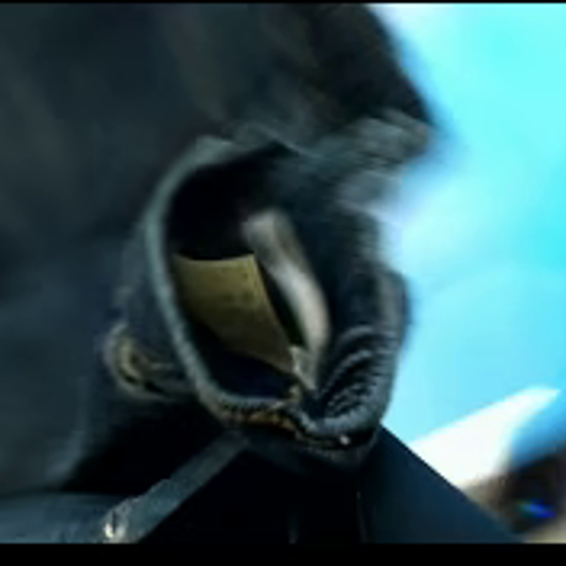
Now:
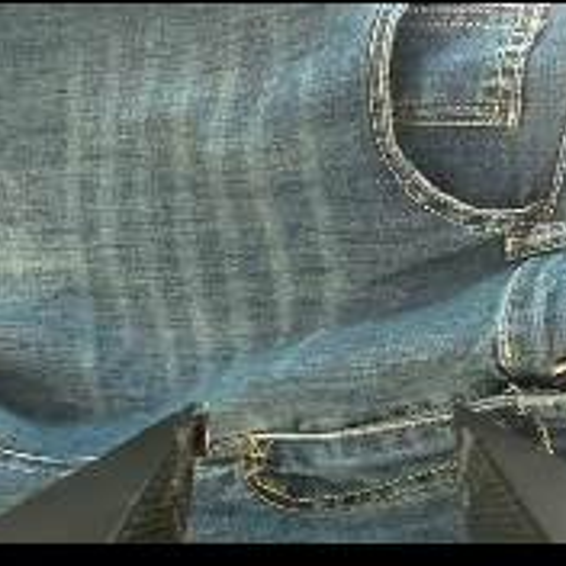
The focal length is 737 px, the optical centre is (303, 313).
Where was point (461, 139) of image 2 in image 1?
out of view
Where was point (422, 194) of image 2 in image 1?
out of view
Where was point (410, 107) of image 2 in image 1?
out of view
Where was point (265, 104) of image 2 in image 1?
out of view
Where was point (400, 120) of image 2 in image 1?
out of view
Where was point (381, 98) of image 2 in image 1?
out of view
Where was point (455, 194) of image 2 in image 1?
out of view
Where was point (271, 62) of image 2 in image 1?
out of view
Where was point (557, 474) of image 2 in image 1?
on the gripper
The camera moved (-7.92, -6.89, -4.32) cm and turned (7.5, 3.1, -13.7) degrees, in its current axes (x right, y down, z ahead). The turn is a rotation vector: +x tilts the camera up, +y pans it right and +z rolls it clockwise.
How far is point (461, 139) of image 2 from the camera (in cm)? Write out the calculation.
In image 1: out of view, so can't triangulate
Depth by eye ~ 29.7 cm
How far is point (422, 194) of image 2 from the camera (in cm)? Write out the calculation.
In image 1: out of view, so can't triangulate
Depth by eye ~ 30.3 cm
